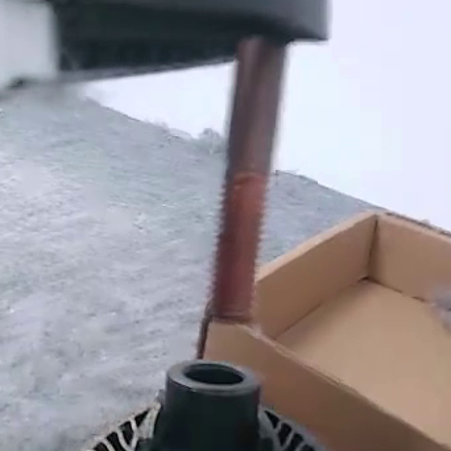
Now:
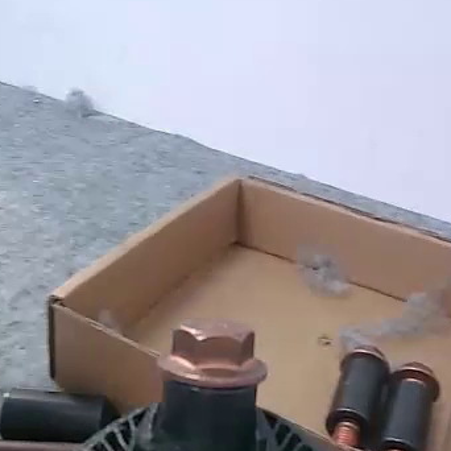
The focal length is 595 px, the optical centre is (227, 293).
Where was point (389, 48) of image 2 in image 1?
out of view
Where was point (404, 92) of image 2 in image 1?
out of view
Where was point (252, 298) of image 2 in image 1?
[383, 332]
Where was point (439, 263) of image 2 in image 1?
out of view
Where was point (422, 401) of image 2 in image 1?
out of view
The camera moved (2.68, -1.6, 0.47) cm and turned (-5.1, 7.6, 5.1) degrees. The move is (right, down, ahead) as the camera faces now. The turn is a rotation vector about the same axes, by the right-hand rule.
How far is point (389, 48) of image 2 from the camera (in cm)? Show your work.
Same point in image 1: out of view, so can't triangulate
Depth ≈ 38.8 cm
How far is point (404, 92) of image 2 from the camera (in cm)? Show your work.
Same point in image 1: out of view, so can't triangulate
Depth ≈ 39.9 cm
